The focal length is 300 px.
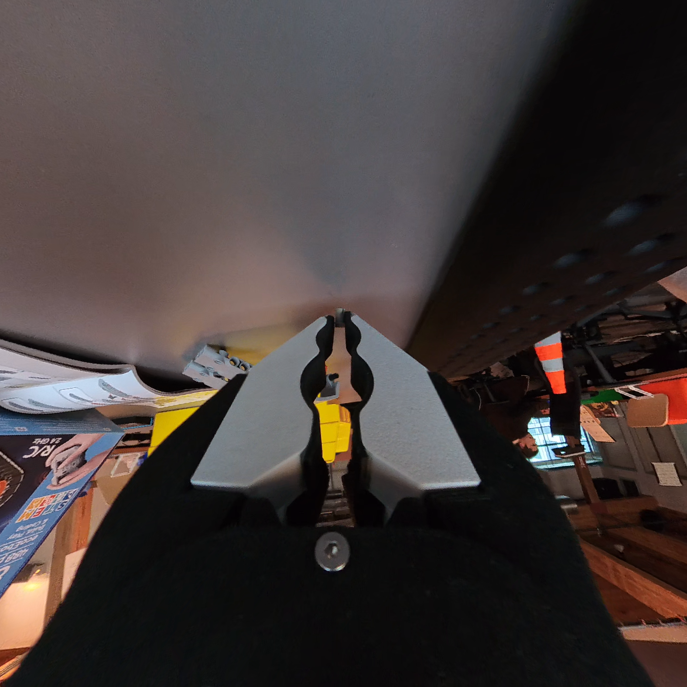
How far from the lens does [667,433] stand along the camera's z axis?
461.8cm

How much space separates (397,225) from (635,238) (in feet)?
0.233

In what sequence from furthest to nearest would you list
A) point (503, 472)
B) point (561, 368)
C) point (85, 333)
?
1. point (561, 368)
2. point (85, 333)
3. point (503, 472)

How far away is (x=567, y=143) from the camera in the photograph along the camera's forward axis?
6.1 centimetres

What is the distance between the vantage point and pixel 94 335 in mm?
157

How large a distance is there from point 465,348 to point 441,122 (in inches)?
6.29

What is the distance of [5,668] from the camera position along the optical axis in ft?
11.094

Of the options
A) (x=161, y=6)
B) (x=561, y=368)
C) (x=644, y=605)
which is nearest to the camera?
(x=161, y=6)

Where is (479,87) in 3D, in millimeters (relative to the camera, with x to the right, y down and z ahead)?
(29, -54, 63)

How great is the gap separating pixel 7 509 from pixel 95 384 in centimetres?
15.3

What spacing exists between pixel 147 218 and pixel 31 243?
0.037 metres

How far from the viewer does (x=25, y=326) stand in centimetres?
13.8

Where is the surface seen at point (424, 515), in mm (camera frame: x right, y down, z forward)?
(16, 34, 59)

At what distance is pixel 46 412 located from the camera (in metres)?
0.260

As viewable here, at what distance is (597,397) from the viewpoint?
2.661 m

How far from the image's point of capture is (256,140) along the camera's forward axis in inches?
2.67

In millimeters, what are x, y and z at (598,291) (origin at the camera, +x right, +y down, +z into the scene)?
(113, -23, 132)

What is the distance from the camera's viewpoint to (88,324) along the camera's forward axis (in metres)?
0.144

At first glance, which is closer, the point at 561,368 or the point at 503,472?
the point at 503,472

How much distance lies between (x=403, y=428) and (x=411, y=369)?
26 mm

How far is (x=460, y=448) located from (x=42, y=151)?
0.114 metres

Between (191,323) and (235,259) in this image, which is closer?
(235,259)
